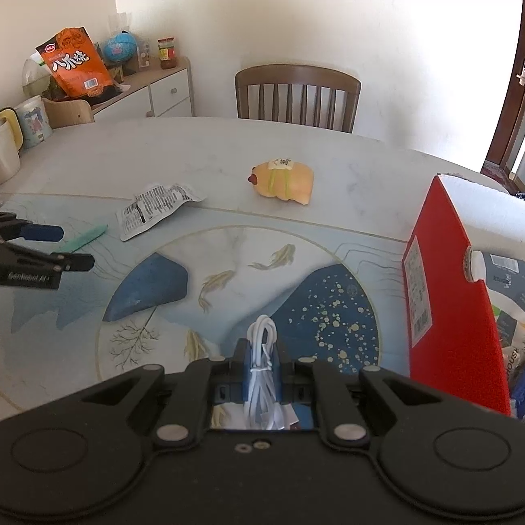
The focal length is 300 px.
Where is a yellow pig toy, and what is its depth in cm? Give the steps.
Pixel: (285, 182)
Endpoints: (251, 172), (313, 185)
Size in the image = √((313 − 251)² + (185 − 172)²) = 63 px
True size ≈ 7.3 cm
Depth = focal length × true size / size in the image = 300 × 7.3 / 63 = 34.8 cm
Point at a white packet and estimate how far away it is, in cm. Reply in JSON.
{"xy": [155, 208], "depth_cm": 32.9}
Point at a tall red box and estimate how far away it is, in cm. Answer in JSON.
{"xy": [443, 283], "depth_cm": 18.5}
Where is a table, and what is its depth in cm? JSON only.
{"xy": [78, 170], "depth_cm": 43.7}
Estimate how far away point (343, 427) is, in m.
0.057
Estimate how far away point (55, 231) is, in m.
0.270
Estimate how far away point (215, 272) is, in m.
0.282
